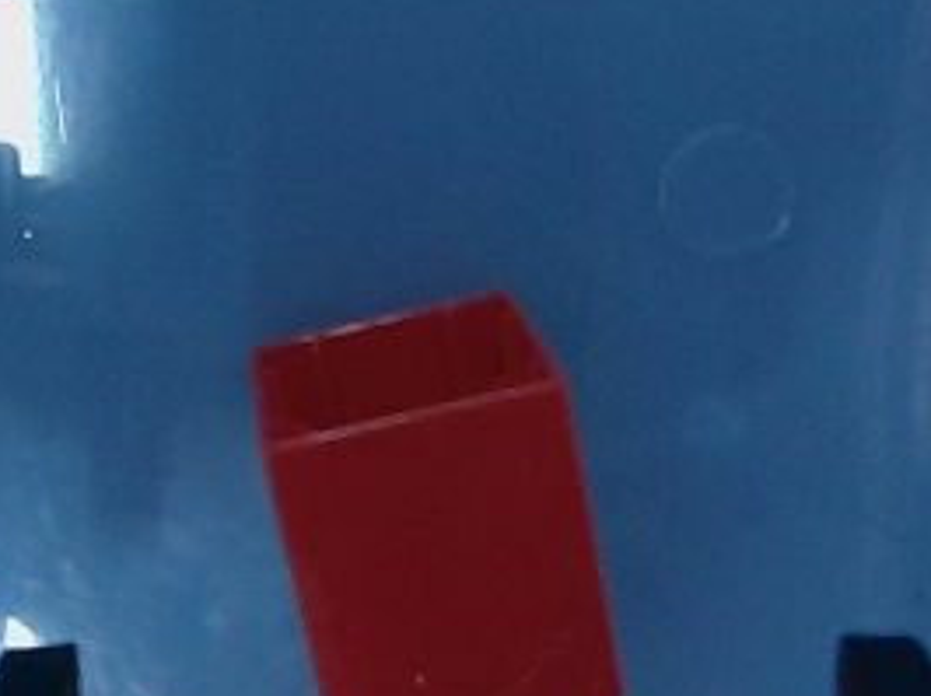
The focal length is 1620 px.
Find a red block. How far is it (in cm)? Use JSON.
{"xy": [425, 463], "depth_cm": 16.3}
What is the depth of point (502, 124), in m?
0.184
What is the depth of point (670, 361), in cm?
19.2
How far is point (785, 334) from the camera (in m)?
0.193
